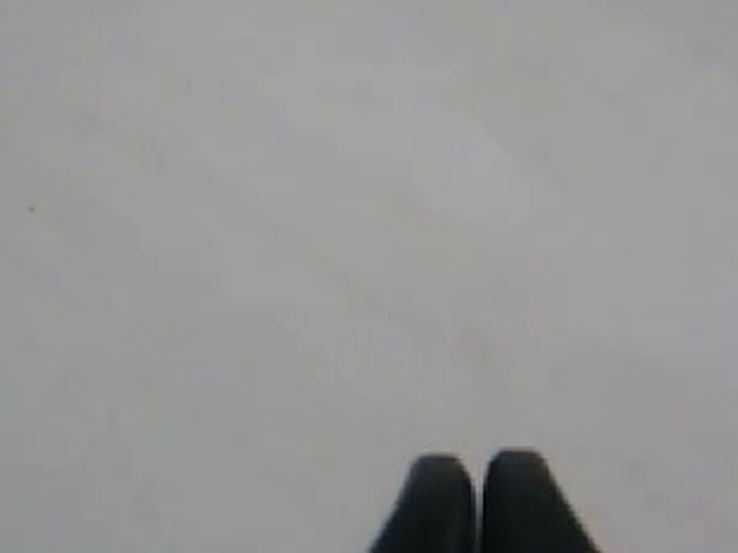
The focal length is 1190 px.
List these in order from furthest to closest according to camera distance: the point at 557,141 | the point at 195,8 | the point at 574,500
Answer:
the point at 195,8 > the point at 557,141 > the point at 574,500

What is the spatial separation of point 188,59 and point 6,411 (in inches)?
4.55

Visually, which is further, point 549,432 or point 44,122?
point 44,122

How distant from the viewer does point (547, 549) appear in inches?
3.77

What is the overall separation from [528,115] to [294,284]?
0.272ft

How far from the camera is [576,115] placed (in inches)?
13.40

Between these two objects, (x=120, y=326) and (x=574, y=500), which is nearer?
(x=574, y=500)

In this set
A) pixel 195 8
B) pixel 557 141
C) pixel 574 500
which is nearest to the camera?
pixel 574 500

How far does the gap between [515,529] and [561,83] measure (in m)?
0.26

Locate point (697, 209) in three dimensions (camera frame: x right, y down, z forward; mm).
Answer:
(91, -18, 324)

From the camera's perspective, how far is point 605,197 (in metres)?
0.33

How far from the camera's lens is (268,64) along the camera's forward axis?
1.200ft

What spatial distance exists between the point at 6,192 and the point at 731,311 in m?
0.21

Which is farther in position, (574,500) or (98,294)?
(98,294)

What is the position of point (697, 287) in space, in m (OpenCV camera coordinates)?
(0.089, 0.003, 0.317)

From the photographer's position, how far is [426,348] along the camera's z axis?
326 mm

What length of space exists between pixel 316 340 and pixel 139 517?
0.213 feet

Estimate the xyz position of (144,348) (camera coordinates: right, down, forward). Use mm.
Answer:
(-62, 20, 343)

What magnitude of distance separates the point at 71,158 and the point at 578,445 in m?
0.17

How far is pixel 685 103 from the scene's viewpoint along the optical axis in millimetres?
335

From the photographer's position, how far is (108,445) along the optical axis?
33.6 centimetres

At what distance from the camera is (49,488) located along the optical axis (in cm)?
33.5

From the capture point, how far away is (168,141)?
1.193 ft
